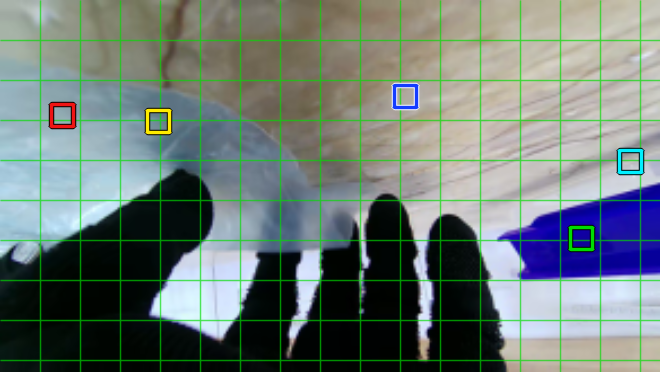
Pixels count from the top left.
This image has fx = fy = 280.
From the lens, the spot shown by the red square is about 6.4 centimeters away.
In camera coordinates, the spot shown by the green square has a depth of 12.6 centimeters.
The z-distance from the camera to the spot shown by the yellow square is 6.9 centimeters.
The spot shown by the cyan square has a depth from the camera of 12.5 centimeters.
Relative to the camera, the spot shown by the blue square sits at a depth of 6.8 centimeters.
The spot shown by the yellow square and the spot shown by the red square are 2.0 centimeters apart.
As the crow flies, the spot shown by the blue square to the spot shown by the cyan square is 13.2 centimeters.
